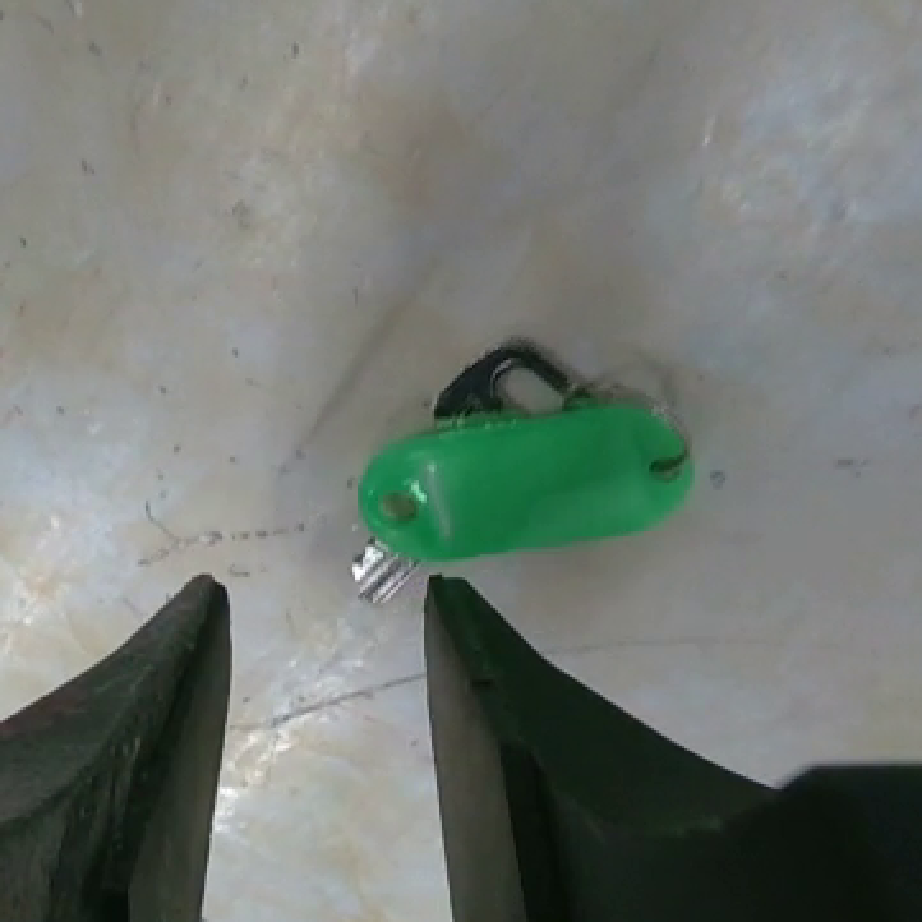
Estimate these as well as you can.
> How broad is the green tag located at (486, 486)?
2.0cm.
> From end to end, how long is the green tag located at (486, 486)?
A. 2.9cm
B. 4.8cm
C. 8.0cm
B.
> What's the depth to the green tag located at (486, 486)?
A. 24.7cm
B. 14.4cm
B.
